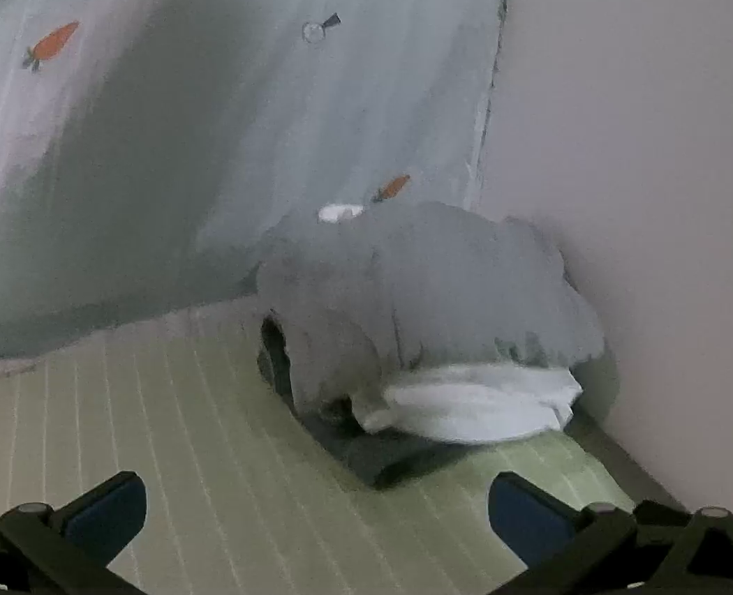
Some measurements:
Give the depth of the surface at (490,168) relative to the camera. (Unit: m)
0.705 meters.
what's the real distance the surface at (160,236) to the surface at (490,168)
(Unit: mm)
448 millimeters.
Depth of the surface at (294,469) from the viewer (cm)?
45.3 centimeters.
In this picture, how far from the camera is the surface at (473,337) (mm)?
422 millimeters.
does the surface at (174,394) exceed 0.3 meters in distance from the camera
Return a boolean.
True
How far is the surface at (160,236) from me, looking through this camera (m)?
0.564 meters.
